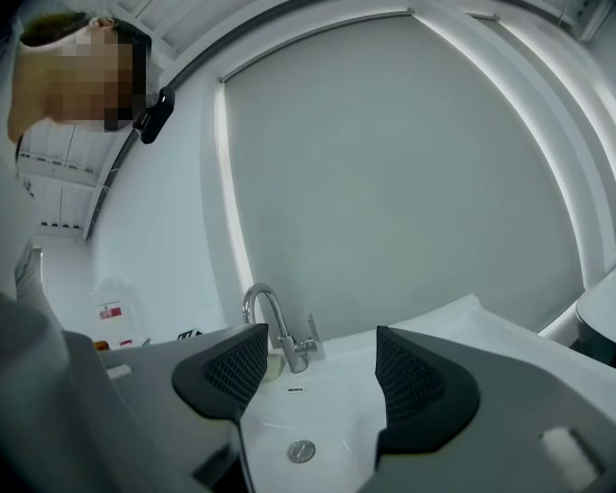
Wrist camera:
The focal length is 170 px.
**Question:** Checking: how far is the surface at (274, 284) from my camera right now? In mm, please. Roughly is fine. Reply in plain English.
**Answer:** I'd say 696 millimetres.

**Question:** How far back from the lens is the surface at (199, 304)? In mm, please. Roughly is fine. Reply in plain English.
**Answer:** The camera is 602 millimetres from the surface at (199, 304).

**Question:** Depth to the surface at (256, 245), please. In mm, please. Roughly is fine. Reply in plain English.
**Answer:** 733 millimetres from the camera.

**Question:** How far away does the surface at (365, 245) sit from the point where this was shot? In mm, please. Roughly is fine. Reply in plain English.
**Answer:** It's about 591 millimetres away.

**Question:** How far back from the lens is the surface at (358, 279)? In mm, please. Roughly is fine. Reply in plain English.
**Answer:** Its depth is about 594 millimetres.

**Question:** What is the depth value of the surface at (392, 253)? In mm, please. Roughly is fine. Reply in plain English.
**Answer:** It's roughly 561 millimetres from the lens.

